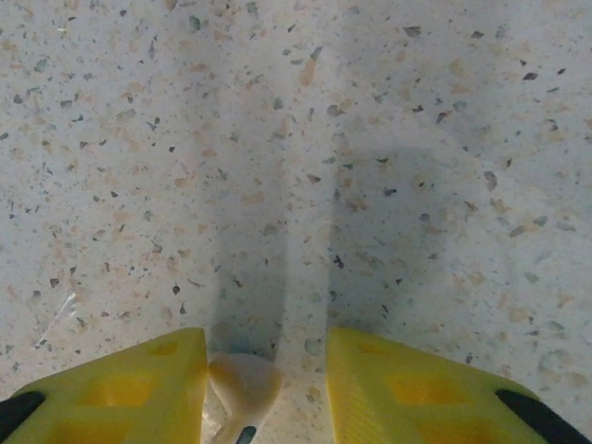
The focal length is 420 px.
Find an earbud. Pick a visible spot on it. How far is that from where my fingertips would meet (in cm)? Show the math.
Where the fingertips would meet: pixel (265, 348), depth: about 9.3 cm
Earbud: pixel (245, 380), depth: about 9.1 cm
Forward = object depth - fingertip depth = 9.1 - 9.3 = -0.2 cm
Right of the fingertips: about -0.4 cm
Down from the fingertips: about 0.7 cm
Straight-line distance = sqrt(forward^2 + right^2 + down^2) = sqrt((-0.2)^2 + (-0.4)^2 + 0.7^2) = 0.8 cm
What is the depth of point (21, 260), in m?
0.12
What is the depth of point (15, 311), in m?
0.12
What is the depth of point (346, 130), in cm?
9.4
